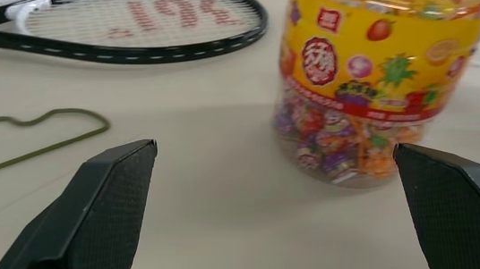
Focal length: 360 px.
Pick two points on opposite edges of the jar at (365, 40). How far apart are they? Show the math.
Real size: about 11.6 cm
Edge pixels: (284, 31), (472, 54)
Size in the image = sqrt((472 - 284)^2 + (54 - 31)^2) = 189 px
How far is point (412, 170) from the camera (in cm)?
9.5
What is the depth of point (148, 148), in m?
0.097
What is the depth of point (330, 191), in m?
0.285
